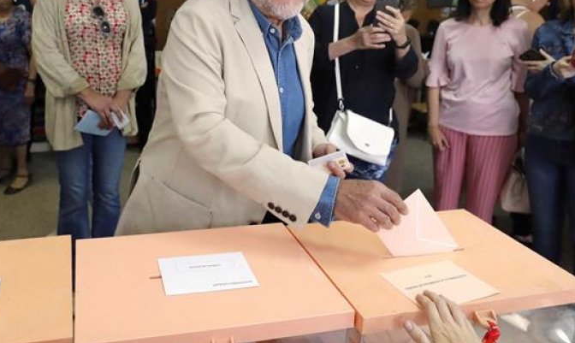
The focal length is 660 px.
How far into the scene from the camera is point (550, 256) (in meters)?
2.90

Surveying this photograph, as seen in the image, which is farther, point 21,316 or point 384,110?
point 384,110

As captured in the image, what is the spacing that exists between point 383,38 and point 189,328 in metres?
1.75

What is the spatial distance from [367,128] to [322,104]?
116 cm

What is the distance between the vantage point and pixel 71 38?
8.82ft

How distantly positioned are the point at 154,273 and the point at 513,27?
7.47 ft

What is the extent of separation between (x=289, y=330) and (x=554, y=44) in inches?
80.6

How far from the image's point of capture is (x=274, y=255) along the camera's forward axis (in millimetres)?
1368

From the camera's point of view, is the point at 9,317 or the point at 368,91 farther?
the point at 368,91

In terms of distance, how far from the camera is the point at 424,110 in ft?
18.8

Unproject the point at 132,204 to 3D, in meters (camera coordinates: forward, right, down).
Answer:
(1.68, -0.40, 0.09)

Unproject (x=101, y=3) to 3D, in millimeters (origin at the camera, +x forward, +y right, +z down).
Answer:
(2708, -780, -702)

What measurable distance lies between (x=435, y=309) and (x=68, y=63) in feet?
6.74

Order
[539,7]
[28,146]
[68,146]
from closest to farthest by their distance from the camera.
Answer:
[68,146] → [539,7] → [28,146]

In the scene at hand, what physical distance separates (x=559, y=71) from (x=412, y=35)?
35.0 inches

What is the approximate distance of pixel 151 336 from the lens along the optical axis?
3.38ft

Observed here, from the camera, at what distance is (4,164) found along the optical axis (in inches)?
185

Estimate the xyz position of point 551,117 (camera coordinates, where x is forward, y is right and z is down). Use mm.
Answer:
(2655, 1060, -217)

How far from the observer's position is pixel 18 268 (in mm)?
1231

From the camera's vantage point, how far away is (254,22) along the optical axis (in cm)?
154

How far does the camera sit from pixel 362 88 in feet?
9.60

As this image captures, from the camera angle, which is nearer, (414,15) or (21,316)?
(21,316)

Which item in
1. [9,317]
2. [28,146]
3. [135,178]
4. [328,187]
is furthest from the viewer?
[28,146]
